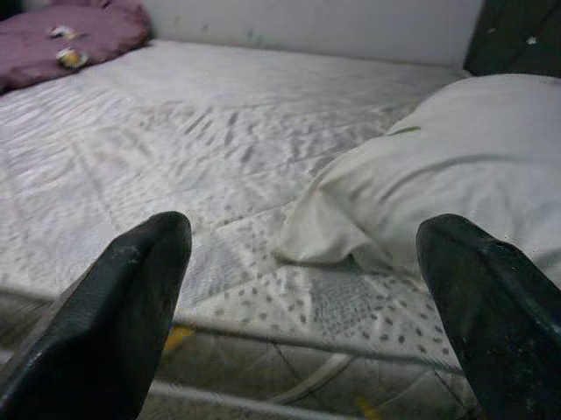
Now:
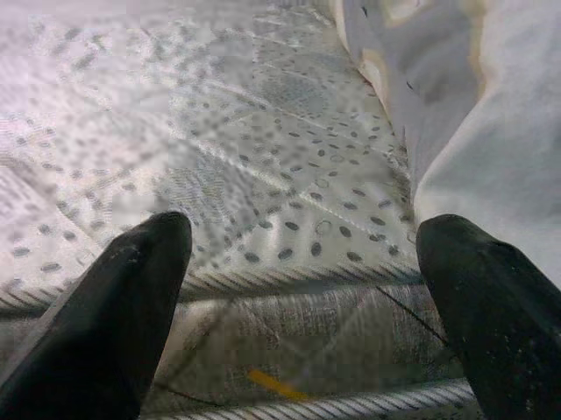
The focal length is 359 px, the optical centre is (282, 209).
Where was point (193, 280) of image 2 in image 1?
[337, 341]
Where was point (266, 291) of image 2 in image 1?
[372, 356]
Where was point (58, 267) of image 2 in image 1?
[269, 317]
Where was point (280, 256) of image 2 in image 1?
[382, 339]
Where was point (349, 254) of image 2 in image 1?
[420, 347]
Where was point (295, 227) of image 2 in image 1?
[391, 323]
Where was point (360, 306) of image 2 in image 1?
[422, 378]
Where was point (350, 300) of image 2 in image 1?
[417, 373]
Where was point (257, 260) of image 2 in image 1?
[370, 338]
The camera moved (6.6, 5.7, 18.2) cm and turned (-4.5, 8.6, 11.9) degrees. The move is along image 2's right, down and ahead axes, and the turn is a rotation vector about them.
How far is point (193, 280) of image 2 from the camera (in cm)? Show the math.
Same point in image 1: (337, 341)
Lens distortion: small
Corrected for the turn = (337, 341) rotated by (4.5, -8.6, -11.9) degrees = (304, 300)
Disparity in x = 304 - 193 = 111 px
Pixels from centre = 304 - 282 = 22 px
Depth = (focal length * move right - pixels from centre * move ahead) / disparity = (359 * 6.6 - 22 * 18.2) / 111 = (2369.4 - 400.4) / 111 = 1969 / 111 = 17.7 cm
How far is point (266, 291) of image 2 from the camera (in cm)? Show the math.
Same point in image 1: (372, 356)
Lens distortion: small
Corrected for the turn = (372, 356) rotated by (4.5, -8.6, -11.9) degrees = (339, 305)
Disparity in x = 339 - 266 = 73 px
Pixels from centre = 339 - 282 = 57 px
Depth = (focal length * move right - pixels from centre * move ahead) / disparity = (359 * 6.6 - 57 * 18.2) / 73 = (2369.4 - 1037.4) / 73 = 1332 / 73 = 18.2 cm
